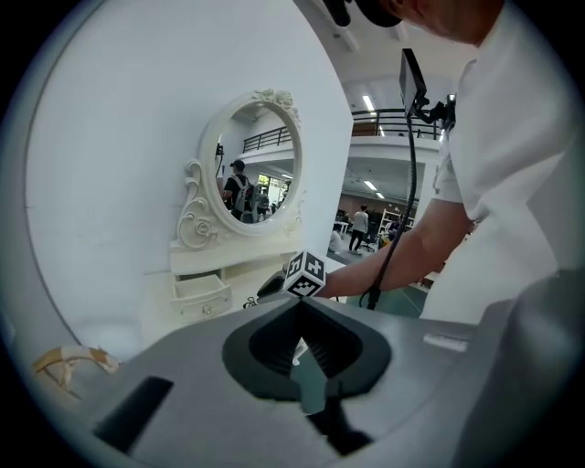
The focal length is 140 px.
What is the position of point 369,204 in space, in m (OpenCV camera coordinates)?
(3.059, -1.210, 5.278)

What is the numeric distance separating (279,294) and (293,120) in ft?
2.786

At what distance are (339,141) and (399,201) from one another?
5125 mm

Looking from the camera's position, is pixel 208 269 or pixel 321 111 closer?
pixel 208 269

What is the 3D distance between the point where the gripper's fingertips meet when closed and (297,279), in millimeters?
164

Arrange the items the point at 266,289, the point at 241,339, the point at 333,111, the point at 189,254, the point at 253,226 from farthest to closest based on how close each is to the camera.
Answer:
the point at 333,111 → the point at 253,226 → the point at 189,254 → the point at 266,289 → the point at 241,339

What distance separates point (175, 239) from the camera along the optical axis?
43.0 cm

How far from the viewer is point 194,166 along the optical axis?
15.35 inches

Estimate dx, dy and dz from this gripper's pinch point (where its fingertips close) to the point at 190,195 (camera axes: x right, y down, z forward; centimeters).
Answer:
(-38.4, -19.0, 30.3)

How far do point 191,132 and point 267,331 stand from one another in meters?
0.639

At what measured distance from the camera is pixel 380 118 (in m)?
2.615

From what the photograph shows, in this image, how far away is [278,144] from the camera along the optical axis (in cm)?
73.8

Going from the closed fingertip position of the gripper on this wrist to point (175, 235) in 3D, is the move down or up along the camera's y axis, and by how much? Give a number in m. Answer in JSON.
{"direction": "up", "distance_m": 0.046}

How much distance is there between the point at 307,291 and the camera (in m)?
0.284

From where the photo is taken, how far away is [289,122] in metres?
0.649

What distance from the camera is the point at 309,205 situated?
1044 millimetres

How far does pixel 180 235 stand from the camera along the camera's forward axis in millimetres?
417

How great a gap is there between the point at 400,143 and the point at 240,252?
3732mm

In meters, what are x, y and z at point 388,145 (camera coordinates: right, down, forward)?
(2.136, -2.042, 2.540)

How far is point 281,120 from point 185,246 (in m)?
0.802

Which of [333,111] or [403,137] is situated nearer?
[333,111]

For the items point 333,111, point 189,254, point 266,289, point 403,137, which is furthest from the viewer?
point 403,137

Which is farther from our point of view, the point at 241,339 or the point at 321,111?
the point at 321,111

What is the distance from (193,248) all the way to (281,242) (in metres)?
0.507

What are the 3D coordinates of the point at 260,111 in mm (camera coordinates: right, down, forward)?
(-173, -600, 540)

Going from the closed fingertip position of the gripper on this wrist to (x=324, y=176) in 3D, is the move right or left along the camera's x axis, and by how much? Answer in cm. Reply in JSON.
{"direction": "right", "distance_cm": 23.4}

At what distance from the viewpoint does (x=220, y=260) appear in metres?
0.499
